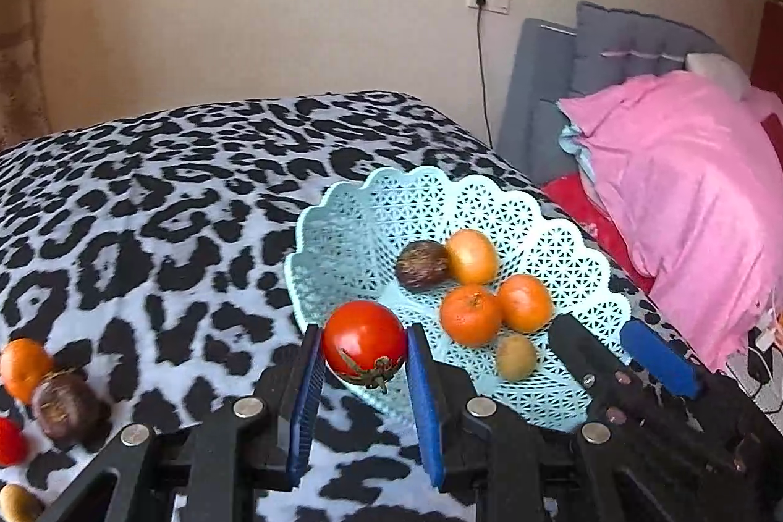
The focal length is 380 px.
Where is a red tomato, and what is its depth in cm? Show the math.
Pixel: (363, 344)
Opposite edges: (354, 383), (375, 302)
Size in pixels = √((375 - 354)² + (383 - 302)²) = 84 px
Actual size ≈ 2.6 cm
Distance from the camera = focal length · actual size / size in pixels = 380 · 2.6 / 84 = 11.8 cm
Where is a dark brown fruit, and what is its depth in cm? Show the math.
Pixel: (421, 266)
Opposite edges: (394, 267), (449, 264)
Size in pixels = √((449 - 394)² + (267 - 264)²) = 55 px
Actual size ≈ 3.7 cm
Distance from the camera = focal length · actual size / size in pixels = 380 · 3.7 / 55 = 25.6 cm
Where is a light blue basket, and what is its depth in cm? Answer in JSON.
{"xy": [353, 238], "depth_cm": 26.5}
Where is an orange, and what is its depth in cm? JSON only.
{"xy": [524, 299], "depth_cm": 23.1}
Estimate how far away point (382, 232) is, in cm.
28.2
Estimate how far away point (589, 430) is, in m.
0.06
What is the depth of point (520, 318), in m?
0.23
